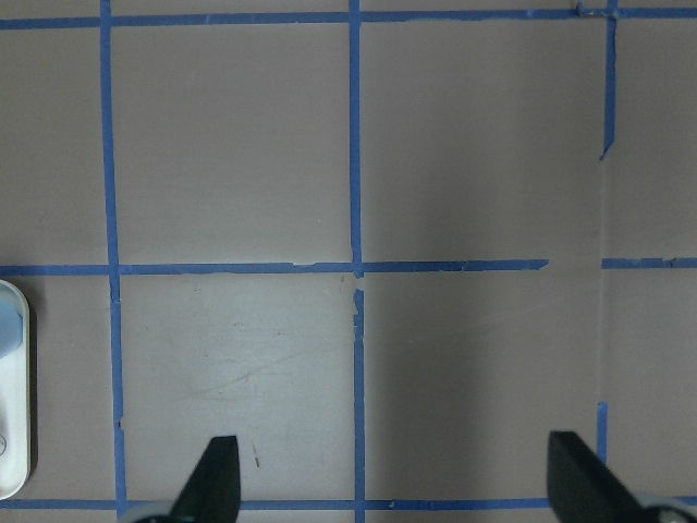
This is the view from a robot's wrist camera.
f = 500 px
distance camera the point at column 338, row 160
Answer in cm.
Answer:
48.9
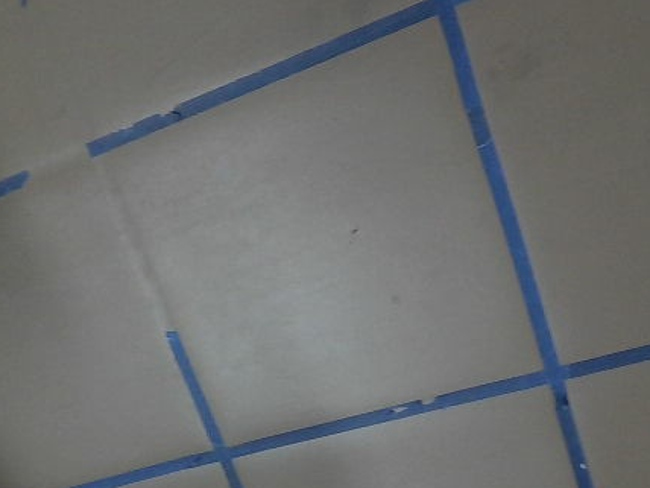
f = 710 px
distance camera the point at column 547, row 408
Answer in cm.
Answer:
45.8
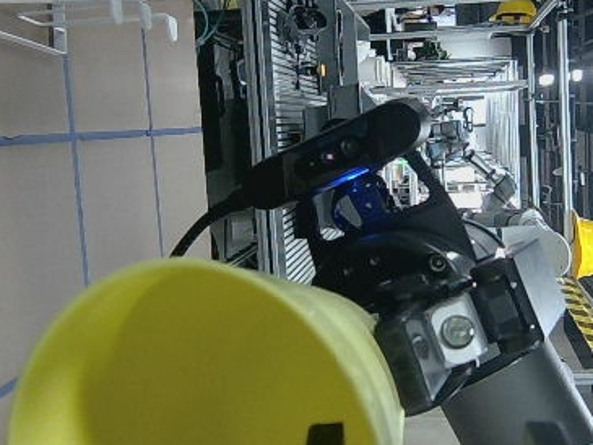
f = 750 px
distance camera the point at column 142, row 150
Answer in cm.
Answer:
110.6
